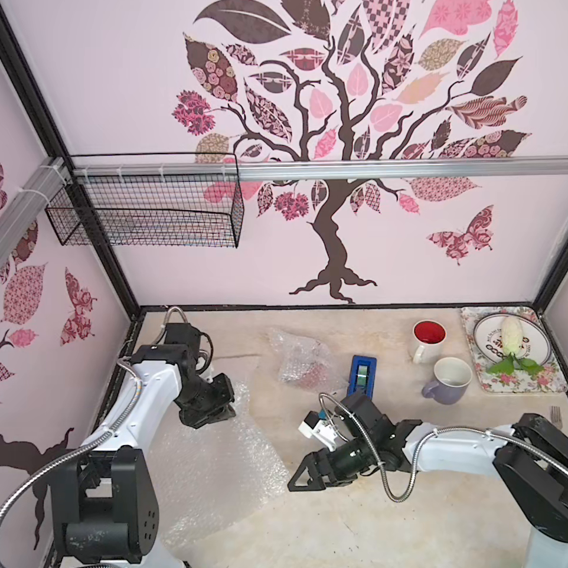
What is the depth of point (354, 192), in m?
1.02
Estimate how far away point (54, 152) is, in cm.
87.1
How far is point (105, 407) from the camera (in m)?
1.08
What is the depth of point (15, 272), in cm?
79.6
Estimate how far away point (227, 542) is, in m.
0.83
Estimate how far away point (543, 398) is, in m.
1.04
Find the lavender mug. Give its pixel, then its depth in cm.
(452, 375), 102.4 cm
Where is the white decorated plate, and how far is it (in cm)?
(537, 344), 112.9 cm
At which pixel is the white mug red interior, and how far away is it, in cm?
(428, 336), 108.3 cm
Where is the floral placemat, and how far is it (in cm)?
(489, 382), 106.3 cm
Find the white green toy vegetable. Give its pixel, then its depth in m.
(512, 330), 1.127 m
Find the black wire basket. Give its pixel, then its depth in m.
(197, 201), 0.966 m
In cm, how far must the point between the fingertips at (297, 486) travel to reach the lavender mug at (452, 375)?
45.7
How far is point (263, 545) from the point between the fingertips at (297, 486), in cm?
13.3
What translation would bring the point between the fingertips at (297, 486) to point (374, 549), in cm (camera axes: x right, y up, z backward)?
14.7, -12.1, 0.3
